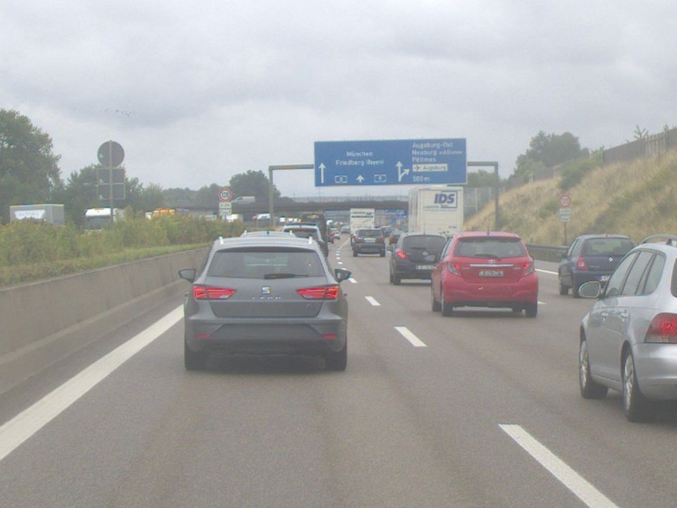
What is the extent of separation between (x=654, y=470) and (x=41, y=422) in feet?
17.7

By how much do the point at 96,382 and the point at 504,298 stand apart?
56.5 ft

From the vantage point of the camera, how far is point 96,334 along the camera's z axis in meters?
28.1

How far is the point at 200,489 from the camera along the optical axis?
528 inches

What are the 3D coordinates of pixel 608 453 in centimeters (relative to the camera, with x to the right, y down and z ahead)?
(185, 136, 1597)

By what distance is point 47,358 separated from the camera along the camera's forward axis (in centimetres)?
2316

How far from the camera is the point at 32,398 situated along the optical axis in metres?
20.3

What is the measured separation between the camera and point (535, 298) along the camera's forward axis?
39.0 m

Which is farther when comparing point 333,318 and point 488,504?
point 333,318

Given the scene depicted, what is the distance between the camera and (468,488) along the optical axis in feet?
45.0

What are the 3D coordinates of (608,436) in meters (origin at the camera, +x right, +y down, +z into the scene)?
(2.01, 1.35, 17.36)

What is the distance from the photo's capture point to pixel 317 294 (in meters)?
22.7

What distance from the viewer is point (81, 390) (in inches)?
847

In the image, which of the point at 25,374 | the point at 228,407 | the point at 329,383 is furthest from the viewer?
the point at 329,383

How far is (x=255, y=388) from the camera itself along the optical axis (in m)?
21.9

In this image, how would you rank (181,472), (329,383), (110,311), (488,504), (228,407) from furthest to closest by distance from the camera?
(110,311) → (329,383) → (228,407) → (181,472) → (488,504)

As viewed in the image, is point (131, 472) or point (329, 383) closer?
point (131, 472)

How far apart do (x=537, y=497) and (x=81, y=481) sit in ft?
8.97

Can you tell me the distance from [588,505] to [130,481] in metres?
2.79

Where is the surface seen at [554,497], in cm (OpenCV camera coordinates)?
(124, 138, 1331)

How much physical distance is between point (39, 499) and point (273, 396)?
26.1 feet

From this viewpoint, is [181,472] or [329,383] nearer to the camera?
[181,472]

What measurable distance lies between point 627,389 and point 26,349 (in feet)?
19.2
